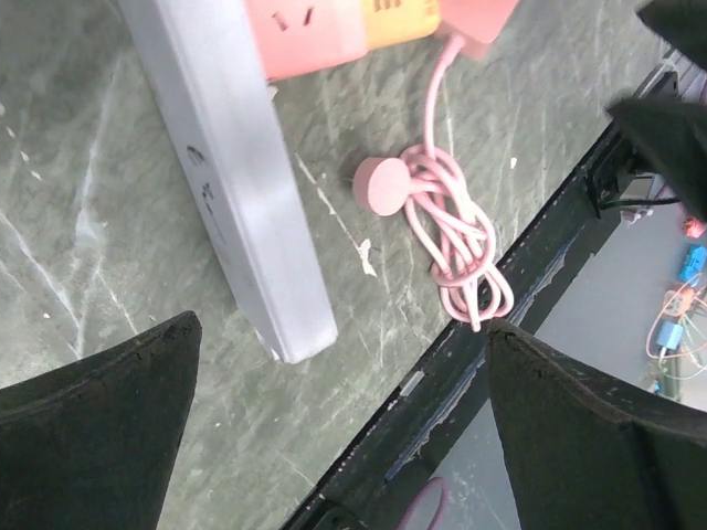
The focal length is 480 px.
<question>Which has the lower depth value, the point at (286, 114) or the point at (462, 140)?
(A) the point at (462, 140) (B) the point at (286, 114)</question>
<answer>(B)</answer>
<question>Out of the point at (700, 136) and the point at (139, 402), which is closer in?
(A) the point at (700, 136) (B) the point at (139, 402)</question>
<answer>(B)</answer>
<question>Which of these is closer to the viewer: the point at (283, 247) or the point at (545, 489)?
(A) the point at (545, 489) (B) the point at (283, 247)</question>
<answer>(A)</answer>
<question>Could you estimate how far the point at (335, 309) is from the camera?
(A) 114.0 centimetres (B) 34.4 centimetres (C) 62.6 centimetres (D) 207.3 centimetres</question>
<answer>(B)</answer>
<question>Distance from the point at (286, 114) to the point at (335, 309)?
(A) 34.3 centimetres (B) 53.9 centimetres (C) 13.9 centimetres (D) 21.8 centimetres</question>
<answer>(C)</answer>
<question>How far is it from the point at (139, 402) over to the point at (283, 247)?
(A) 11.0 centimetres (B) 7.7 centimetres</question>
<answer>(A)</answer>
